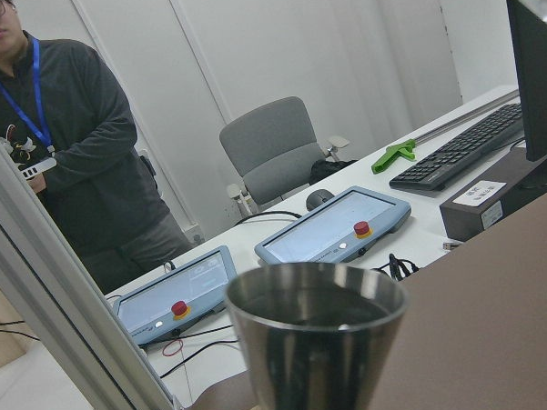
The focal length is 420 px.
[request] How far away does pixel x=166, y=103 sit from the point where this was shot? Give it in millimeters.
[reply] 2237 mm
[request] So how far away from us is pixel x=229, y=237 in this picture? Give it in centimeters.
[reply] 114.2 cm
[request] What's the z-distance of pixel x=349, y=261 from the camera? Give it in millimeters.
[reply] 810 mm
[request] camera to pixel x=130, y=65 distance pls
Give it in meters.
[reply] 2.138 m
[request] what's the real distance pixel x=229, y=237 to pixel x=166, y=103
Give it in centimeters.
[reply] 133.9 cm
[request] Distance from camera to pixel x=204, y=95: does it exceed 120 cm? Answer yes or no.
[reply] yes
